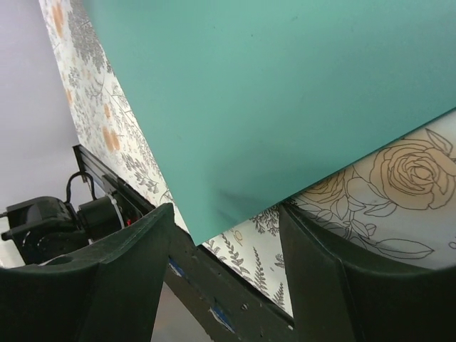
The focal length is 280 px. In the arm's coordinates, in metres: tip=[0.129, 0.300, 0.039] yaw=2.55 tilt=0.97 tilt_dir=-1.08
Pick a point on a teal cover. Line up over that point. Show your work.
Teal cover: pixel (257, 96)
Going straight down, the gripper lands at: (249, 199)
Error right in the picture ~ 0.001 m
Error up in the picture ~ 0.057 m
Picture right, in the arm's axes = (cos(yaw), sin(yaw)) = (cos(2.55), sin(2.55)) = (-0.830, 0.558)
Picture up, in the arm's axes = (-sin(yaw), cos(yaw)) = (-0.558, -0.830)
Move = error right * picture right + error up * picture up = 0.001 * (-0.830, 0.558) + 0.057 * (-0.558, -0.830) = (-0.033, -0.047) m
Goal = tip + move = (0.129, 0.300) + (-0.033, -0.047) = (0.096, 0.253) m
Distance to move = sqrt((-0.033)**2 + (-0.047)**2) = 0.057 m
Already lined up (within 0.02 m)? 0.057 >= 0.02, so no
